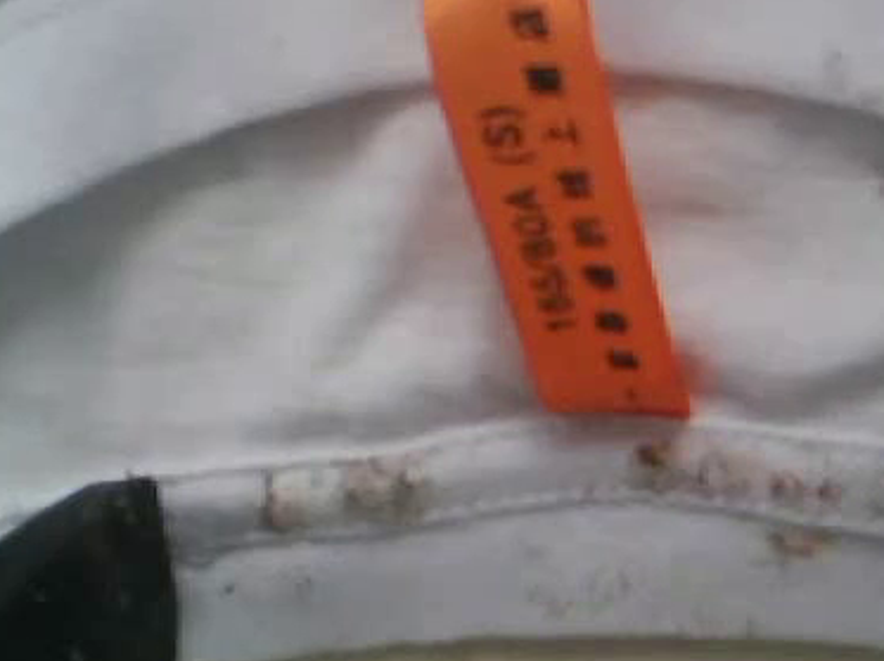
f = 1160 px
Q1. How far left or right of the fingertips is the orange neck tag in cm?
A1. My estimate is 0.6 cm to the left.

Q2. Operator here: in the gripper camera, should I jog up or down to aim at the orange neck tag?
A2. The answer is up.

